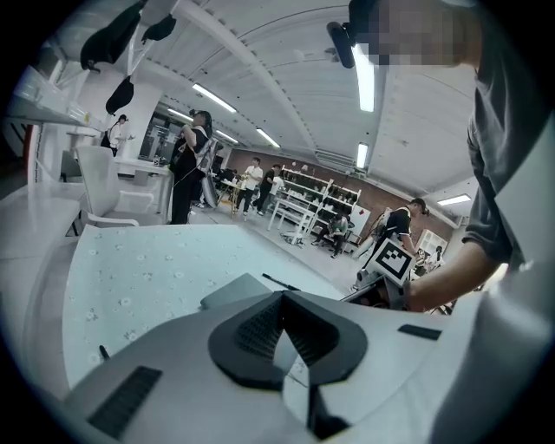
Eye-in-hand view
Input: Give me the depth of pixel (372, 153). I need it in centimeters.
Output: Somewhere near 255.9 cm.
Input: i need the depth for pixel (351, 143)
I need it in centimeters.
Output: About 284.6 cm from the camera.
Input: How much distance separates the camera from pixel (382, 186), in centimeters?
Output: Close to 352.0 cm.
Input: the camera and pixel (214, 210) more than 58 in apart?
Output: Yes.
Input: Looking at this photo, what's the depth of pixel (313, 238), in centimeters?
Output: The depth is 395.7 cm.
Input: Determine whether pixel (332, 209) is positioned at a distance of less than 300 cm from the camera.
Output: No.
